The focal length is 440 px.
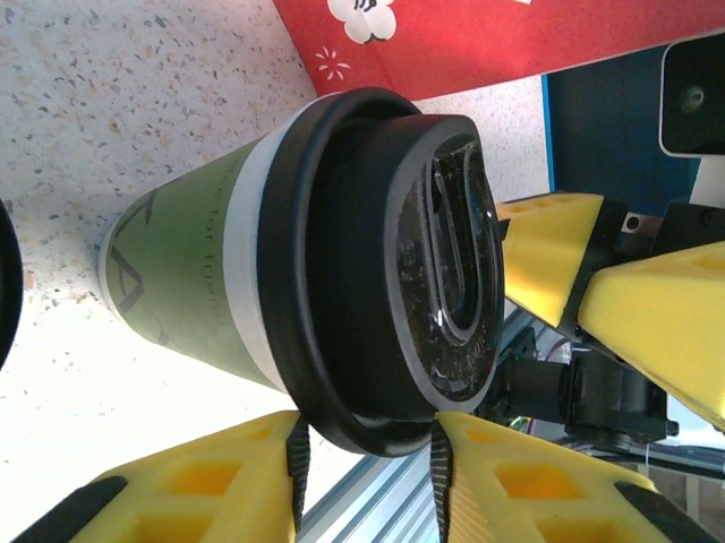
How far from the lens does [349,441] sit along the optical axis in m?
0.086

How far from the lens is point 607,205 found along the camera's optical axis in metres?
0.178

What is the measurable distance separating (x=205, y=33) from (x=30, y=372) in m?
0.157

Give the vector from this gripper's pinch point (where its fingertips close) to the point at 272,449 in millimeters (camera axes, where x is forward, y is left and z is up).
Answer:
(-22, 16, 5)

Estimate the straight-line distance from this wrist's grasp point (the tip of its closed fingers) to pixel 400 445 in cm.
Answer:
0.9

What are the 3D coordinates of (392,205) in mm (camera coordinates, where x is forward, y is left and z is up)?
(78, -5, 12)

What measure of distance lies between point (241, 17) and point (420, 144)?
0.585 ft

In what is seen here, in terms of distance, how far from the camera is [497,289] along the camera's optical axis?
12.7cm

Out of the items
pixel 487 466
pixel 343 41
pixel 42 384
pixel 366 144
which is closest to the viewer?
pixel 487 466

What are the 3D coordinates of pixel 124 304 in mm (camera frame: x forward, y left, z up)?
(146, 80, -11)

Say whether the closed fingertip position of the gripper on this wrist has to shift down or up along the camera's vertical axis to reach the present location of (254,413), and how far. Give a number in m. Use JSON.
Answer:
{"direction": "down", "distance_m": 0.038}

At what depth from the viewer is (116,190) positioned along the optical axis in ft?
0.554

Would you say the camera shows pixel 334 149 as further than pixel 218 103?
No

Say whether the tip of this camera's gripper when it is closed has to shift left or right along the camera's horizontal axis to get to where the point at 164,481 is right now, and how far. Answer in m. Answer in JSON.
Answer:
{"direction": "left", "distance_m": 0.030}

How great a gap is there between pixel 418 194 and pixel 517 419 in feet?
1.587

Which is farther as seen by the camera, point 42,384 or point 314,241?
point 42,384

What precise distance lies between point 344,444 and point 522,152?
54.3 cm

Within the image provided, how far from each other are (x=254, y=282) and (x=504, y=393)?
1.440 ft

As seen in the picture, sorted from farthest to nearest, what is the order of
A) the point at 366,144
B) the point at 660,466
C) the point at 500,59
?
the point at 660,466 → the point at 500,59 → the point at 366,144

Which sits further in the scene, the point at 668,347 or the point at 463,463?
the point at 668,347

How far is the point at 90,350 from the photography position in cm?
16.1

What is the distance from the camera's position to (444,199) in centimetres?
10.7

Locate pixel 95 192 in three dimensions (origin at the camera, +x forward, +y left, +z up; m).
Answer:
(0.163, 0.100, 0.029)

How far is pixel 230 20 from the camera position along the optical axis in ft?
0.689

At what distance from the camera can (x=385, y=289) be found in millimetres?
76

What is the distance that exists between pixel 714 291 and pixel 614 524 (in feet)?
0.226

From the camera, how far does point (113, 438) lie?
0.167 metres
